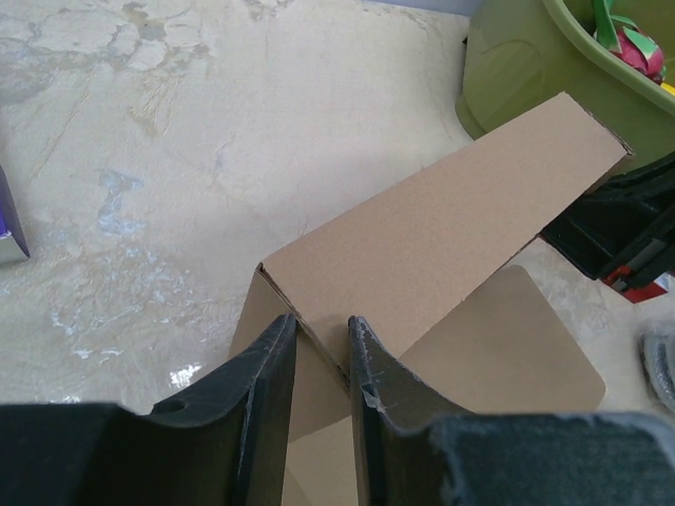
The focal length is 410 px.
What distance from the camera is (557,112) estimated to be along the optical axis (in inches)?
10.66

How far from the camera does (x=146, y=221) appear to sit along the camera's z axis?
0.317 metres

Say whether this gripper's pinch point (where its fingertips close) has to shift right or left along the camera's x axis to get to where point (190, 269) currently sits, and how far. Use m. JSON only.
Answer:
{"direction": "left", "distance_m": 0.111}

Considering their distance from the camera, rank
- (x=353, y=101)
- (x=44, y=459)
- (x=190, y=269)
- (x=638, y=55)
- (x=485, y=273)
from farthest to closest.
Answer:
(x=638, y=55), (x=353, y=101), (x=190, y=269), (x=485, y=273), (x=44, y=459)

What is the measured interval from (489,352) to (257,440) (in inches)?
14.08

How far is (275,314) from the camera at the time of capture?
16.5 cm

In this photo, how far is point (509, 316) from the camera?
1.394ft

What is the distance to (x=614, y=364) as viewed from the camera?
0.463 metres

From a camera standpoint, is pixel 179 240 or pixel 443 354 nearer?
pixel 179 240

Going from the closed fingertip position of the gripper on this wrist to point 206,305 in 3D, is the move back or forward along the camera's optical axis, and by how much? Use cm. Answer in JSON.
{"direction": "forward", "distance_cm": 16.4}

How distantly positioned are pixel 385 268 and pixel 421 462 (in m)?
0.132

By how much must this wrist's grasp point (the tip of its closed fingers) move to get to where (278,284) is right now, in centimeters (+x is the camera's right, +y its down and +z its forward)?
(-1.6, -1.4, 0.5)

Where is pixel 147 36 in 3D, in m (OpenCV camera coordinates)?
(-0.184, -0.206, 0.380)

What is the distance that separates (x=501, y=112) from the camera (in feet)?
1.503

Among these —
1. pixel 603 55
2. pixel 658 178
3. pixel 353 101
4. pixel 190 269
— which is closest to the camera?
pixel 658 178

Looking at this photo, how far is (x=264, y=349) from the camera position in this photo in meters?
0.107

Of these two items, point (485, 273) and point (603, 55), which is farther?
point (603, 55)

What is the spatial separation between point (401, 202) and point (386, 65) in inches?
14.65

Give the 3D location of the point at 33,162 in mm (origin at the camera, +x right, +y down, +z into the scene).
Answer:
(-230, -69, 301)

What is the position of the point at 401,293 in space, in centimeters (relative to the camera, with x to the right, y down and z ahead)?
(2.3, 1.5, 16.8)

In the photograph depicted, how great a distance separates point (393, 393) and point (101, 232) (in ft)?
0.969

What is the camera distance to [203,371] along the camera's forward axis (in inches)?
11.60

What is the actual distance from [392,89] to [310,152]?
0.156 meters

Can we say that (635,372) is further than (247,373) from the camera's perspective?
Yes

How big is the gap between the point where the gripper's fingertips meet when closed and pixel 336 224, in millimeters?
46

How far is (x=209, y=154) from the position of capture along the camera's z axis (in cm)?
36.0

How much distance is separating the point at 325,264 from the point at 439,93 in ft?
1.414
